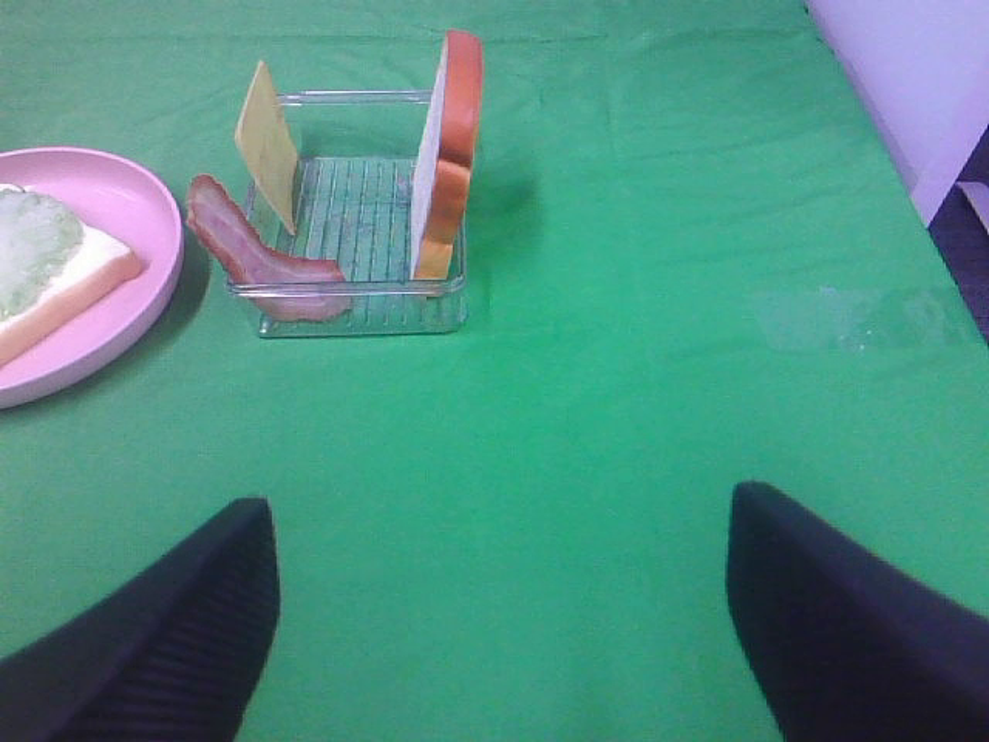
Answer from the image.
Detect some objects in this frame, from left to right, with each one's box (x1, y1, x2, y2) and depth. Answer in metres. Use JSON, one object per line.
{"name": "pink oval plate", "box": [0, 147, 182, 408], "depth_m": 0.522}
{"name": "white bread slice", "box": [0, 223, 144, 366], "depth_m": 0.468}
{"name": "metal wire dish rack", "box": [227, 90, 467, 339], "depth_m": 0.579}
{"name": "white bread slice", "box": [410, 29, 484, 280], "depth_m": 0.411}

